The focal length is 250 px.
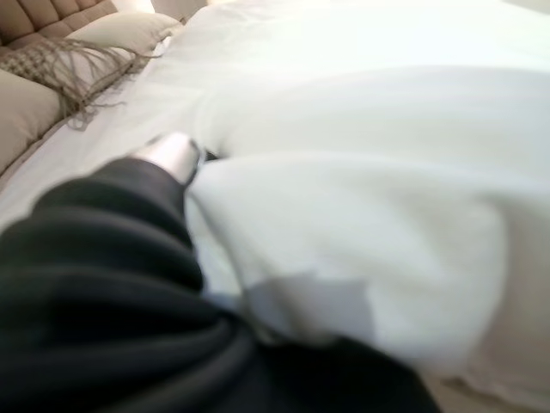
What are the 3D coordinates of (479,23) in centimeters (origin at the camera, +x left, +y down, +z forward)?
(-28.4, -23.1, 31.1)

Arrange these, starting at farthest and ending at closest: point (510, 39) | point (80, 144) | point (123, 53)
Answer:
1. point (123, 53)
2. point (80, 144)
3. point (510, 39)

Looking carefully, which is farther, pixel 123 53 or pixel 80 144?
pixel 123 53

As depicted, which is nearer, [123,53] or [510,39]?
[510,39]

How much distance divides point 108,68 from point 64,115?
0.788 ft

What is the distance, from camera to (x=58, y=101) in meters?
0.726

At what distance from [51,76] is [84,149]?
372 mm

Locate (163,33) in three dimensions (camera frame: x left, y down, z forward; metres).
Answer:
(0.415, -0.814, 1.194)

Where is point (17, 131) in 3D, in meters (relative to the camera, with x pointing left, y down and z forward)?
(0.567, -0.187, 0.613)

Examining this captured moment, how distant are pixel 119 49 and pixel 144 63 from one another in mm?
90

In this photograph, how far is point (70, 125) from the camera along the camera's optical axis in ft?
2.265

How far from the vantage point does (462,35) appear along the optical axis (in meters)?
0.307

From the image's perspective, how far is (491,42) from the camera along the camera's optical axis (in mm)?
285

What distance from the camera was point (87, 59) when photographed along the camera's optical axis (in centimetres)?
79.6

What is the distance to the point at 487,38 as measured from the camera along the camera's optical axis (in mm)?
291

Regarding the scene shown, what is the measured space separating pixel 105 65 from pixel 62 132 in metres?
0.310

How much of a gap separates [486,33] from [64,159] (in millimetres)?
740

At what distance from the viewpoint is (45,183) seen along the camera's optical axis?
0.499m

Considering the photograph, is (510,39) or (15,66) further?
(15,66)

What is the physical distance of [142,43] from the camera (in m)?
1.040

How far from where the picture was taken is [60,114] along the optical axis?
71.9cm

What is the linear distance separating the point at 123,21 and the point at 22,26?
1.199ft

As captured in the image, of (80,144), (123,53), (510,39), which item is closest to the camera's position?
(510,39)
